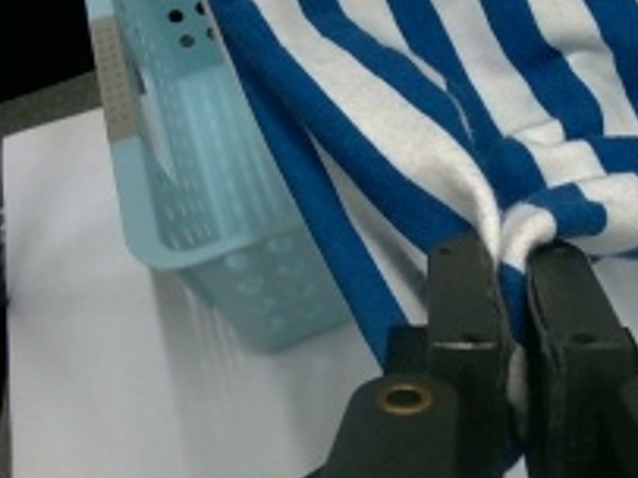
(1) depth check: the spot at column 149, row 86 beyond the spot at column 561, row 99? Return a boolean.
Solution: true
(2) depth check: the spot at column 457, row 67 beyond the spot at column 293, row 363? Return a boolean.
Solution: false
(3) depth check: the spot at column 143, row 413 beyond the spot at column 385, row 243? Return a boolean.
Solution: true
(4) What distance separates the spot at column 457, row 67 from the spot at column 149, row 86 (mm)?
Solution: 224 millimetres
